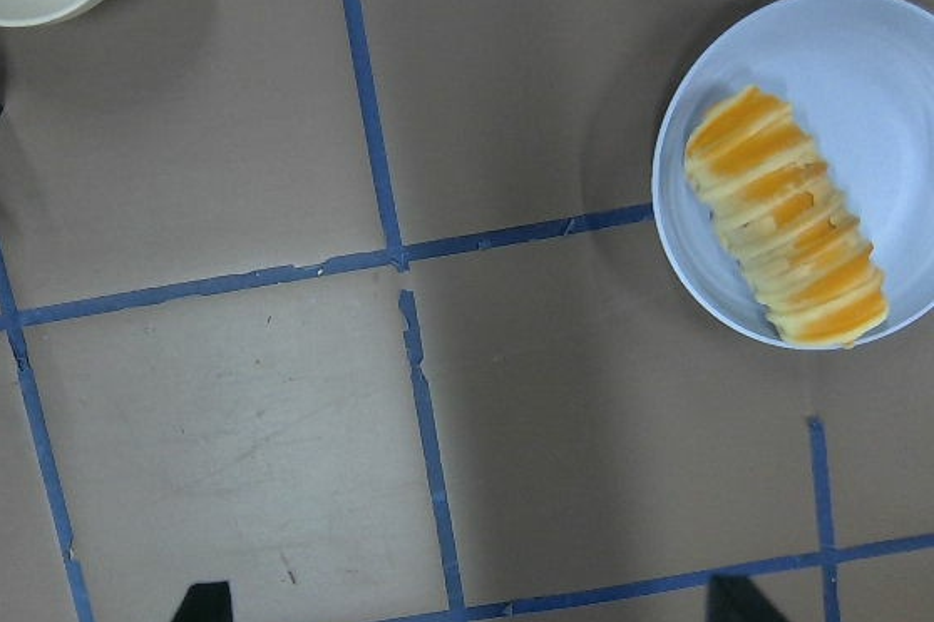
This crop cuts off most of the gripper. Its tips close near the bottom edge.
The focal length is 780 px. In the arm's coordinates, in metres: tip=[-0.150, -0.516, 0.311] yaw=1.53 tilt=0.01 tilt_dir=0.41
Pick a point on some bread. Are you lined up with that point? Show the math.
Bread: pixel (785, 216)
Spot straight below the gripper: (425, 350)
Offset right in the picture: about 0.193 m
Offset up in the picture: about 0.078 m
Picture right, in the arm's axes = (cos(yaw), sin(yaw)) = (cos(1.53), sin(1.53)) = (0.041, 0.999)
Picture up, in the arm's axes = (-sin(yaw), cos(yaw)) = (-0.999, 0.041)
Move = offset right * picture right + offset up * picture up = 0.193 * (0.041, 0.999) + 0.078 * (-0.999, 0.041) = (-0.070, 0.196) m
New position = tip + move = (-0.150, -0.516) + (-0.070, 0.196) = (-0.220, -0.320) m
Distance to move = sqrt((-0.070)^2 + 0.196^2) = 0.208 m
Lined up (within 0.02 m)? 0.208 >= 0.02, so no
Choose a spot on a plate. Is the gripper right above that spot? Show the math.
Plate: pixel (892, 72)
Spot straight below the gripper: (425, 350)
Offset right in the picture: about 0.272 m
Offset up in the picture: about 0.160 m
Picture right, in the arm's axes = (cos(yaw), sin(yaw)) = (cos(1.53), sin(1.53)) = (0.041, 0.999)
Picture up, in the arm's axes = (-sin(yaw), cos(yaw)) = (-0.999, 0.041)
Move = offset right * picture right + offset up * picture up = 0.272 * (0.041, 0.999) + 0.160 * (-0.999, 0.041) = (-0.149, 0.278) m
New position = tip + move = (-0.150, -0.516) + (-0.149, 0.278) = (-0.299, -0.238) m
Distance to move = sqrt((-0.149)^2 + 0.278^2) = 0.315 m
Lined up (within 0.02 m)? 0.315 >= 0.02, so no
